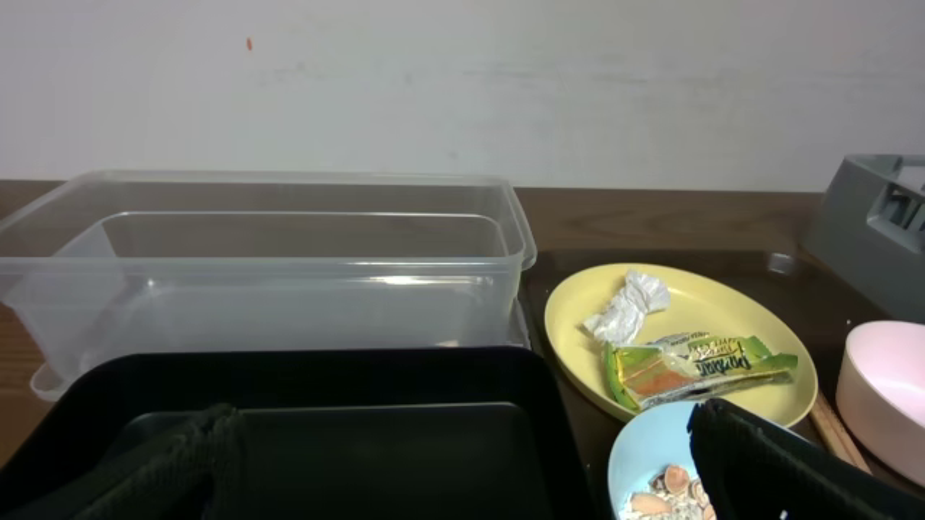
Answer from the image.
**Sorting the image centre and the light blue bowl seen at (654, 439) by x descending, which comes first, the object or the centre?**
the object

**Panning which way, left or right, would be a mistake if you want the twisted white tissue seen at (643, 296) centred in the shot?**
left

